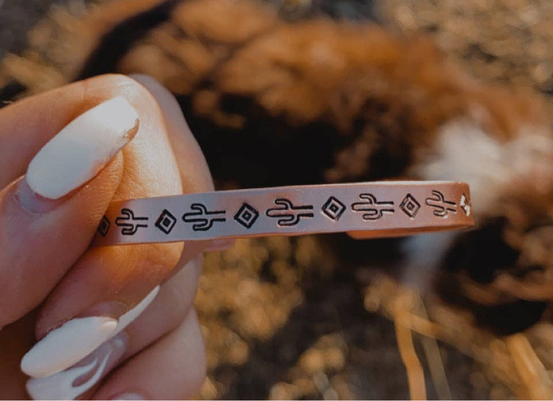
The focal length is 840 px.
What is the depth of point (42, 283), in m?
0.136
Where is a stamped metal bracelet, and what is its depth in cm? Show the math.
Location: (291, 212)
Endpoints: (101, 224), (469, 204)
Size in pixels = sqrt((469 - 101)**2 + (224 - 204)**2) = 369 px
Physical size ~ 5.8 cm
Depth = focal length * physical size / size in pixels = 840 * 5.8 / 369 = 13.2 cm
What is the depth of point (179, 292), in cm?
18.4
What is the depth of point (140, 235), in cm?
13.3
